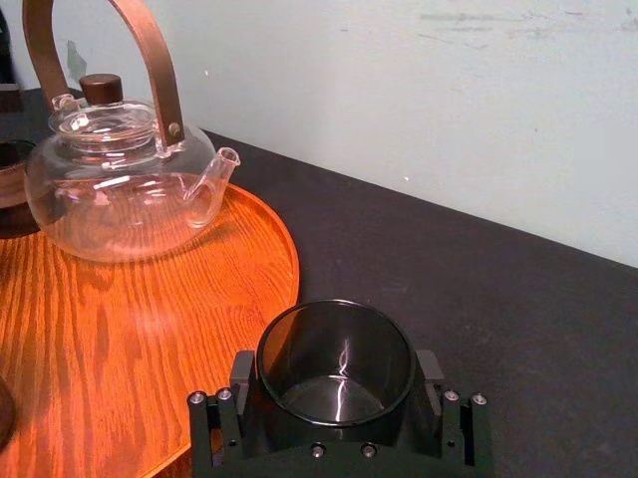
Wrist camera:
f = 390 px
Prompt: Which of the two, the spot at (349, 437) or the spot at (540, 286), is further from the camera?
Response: spot at (540, 286)

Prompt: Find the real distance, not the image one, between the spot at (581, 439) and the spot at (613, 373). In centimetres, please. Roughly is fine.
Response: 6

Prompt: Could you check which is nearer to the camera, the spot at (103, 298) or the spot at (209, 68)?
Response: spot at (103, 298)

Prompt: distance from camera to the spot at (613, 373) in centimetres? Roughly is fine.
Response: 23

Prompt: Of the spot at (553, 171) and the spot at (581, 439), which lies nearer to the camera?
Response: spot at (581, 439)

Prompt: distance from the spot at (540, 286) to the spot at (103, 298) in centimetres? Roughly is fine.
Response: 31

